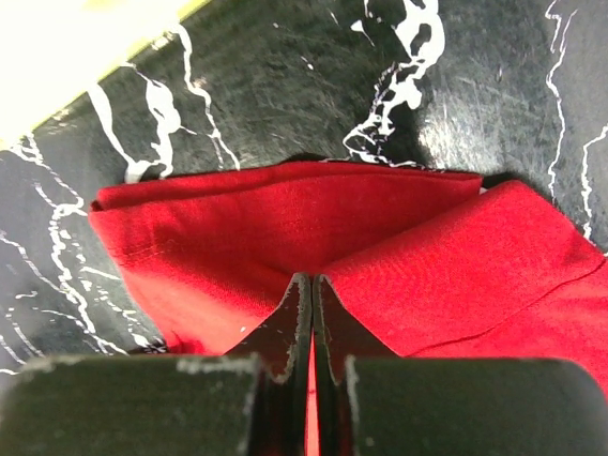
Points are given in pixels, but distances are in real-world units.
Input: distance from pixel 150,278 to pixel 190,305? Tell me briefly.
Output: ~2.1 centimetres
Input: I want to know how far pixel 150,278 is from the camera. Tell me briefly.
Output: It's about 19.1 centimetres away.
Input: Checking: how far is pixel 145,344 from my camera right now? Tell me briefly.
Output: Close to 23.4 centimetres.
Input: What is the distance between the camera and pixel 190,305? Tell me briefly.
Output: Depth: 19.4 centimetres.
